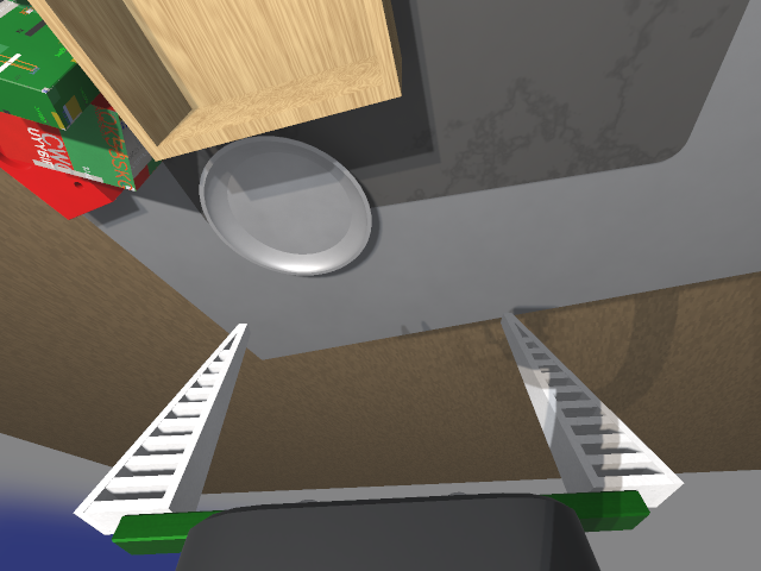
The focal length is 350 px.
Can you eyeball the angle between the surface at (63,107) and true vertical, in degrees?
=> 0°
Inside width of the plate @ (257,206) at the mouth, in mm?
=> 147mm
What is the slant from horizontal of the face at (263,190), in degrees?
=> 0°
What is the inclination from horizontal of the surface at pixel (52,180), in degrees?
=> 0°
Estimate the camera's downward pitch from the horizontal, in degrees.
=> 41°
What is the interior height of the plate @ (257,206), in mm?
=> 13mm
